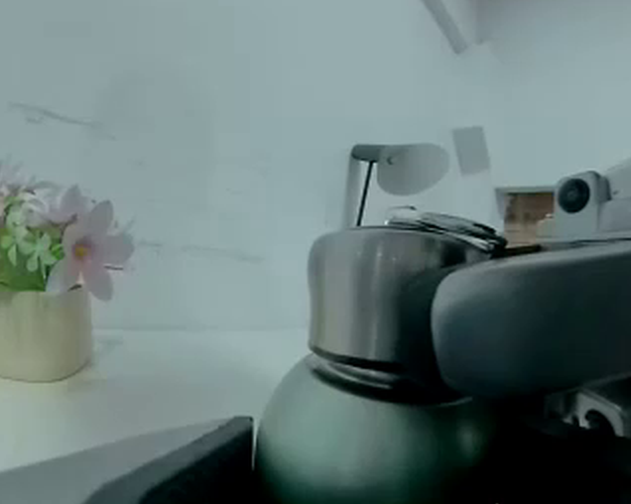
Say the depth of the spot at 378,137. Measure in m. 0.858 m.
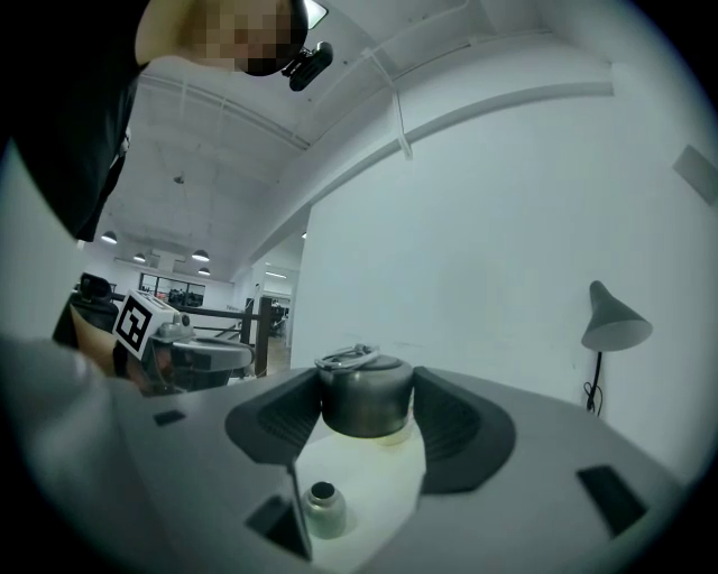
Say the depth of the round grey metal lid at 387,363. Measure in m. 0.099 m.
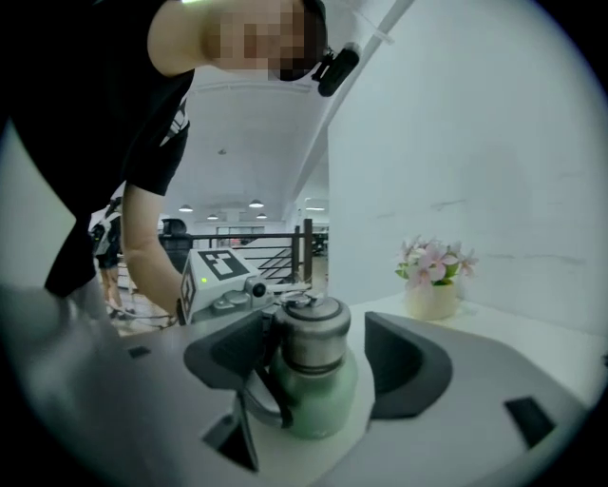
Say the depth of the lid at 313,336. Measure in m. 0.072 m.
